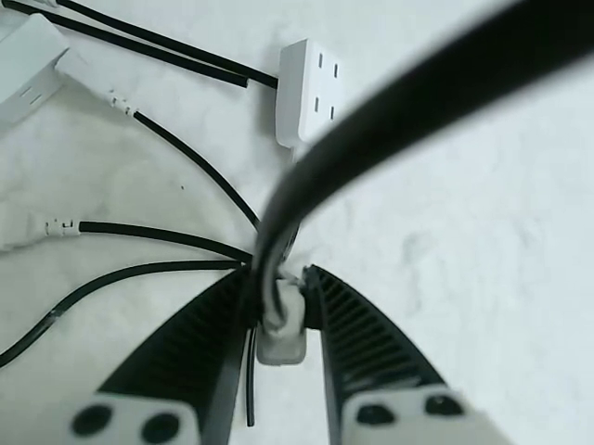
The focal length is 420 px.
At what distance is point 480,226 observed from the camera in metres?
0.221

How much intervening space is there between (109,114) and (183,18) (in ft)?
0.214

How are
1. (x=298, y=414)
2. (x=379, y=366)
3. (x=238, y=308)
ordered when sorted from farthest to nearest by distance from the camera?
(x=298, y=414) → (x=238, y=308) → (x=379, y=366)

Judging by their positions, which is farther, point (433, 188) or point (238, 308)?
point (433, 188)

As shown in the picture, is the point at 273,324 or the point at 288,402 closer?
the point at 273,324

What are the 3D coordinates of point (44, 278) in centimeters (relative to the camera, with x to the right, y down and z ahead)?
(-12.9, 2.8, 20.8)

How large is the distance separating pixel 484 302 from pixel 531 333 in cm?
2.8

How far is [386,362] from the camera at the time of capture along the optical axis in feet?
0.309

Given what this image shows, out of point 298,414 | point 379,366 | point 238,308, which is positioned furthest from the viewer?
point 298,414

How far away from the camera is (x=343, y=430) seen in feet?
0.249

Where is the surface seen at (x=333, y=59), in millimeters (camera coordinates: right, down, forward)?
(14, -83, 213)

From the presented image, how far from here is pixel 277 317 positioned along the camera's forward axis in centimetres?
12.3

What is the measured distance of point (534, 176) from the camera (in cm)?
22.5

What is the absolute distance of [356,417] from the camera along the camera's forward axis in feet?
0.257

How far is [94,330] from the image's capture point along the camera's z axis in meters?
0.207

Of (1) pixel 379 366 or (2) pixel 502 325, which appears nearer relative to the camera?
(1) pixel 379 366

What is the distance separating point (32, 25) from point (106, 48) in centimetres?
3.6

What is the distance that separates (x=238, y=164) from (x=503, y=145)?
0.465ft

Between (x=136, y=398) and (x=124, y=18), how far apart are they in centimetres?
21.1

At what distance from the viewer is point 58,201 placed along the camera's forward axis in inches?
8.35

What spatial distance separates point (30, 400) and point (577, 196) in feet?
0.976

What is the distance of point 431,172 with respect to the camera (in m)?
0.223

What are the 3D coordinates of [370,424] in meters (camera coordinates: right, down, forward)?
(0.012, 0.037, 0.076)
